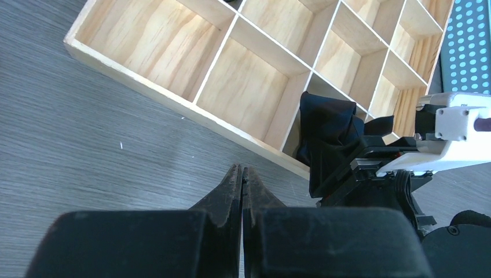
[request] How far left or right of the fingertips is the light wooden tray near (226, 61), in cm? Tell me briefly.
[reply] Approximately 2.1cm to the left.
[request] Along the approach direction, how far must the gripper still advance to reach the light wooden tray, in cm? Tell me briefly.
[reply] Approx. 18.4cm.
